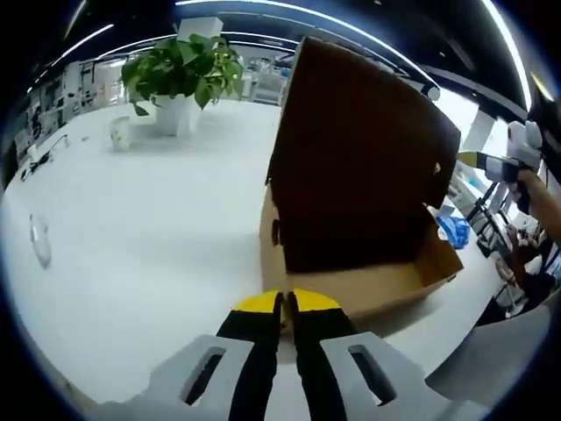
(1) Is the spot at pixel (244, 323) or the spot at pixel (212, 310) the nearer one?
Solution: the spot at pixel (244, 323)
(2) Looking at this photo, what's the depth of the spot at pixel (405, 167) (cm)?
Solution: 21.6cm
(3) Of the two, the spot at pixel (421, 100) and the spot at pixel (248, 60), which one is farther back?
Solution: the spot at pixel (248, 60)
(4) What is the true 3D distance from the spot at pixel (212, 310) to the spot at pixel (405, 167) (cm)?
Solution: 30.3cm
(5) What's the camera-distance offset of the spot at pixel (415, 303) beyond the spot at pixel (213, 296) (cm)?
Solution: 4.1cm
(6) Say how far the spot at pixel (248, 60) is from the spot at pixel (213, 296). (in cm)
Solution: 690.7cm
